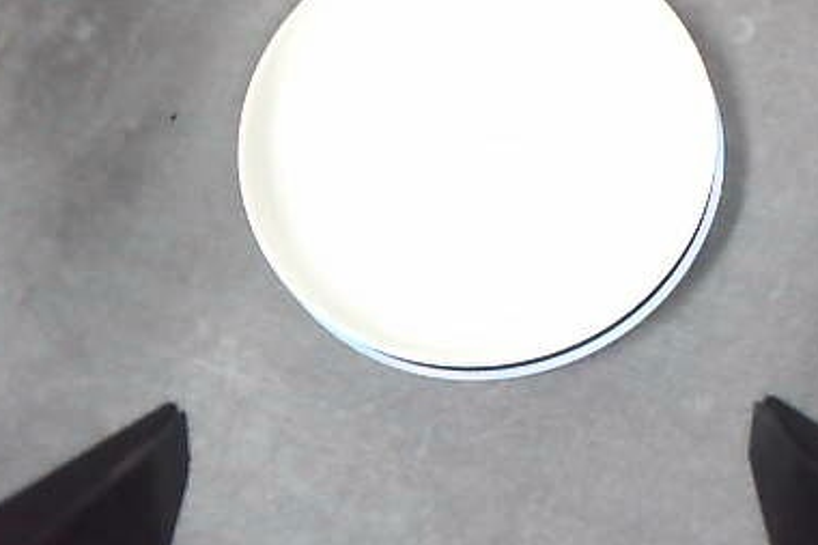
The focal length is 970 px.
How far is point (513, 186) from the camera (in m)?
0.432
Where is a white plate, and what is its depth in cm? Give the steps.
Position in the image: (483, 143)
Edges: (267, 258), (692, 45)
Size in pixels = √((692 - 267)² + (258 - 45)²) = 475 px
Real size ≈ 20.4 cm
Depth = focal length × real size / size in pixels = 970 × 20.4 / 475 = 41.7 cm
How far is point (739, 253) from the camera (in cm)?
40.5
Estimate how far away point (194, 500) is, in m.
0.397
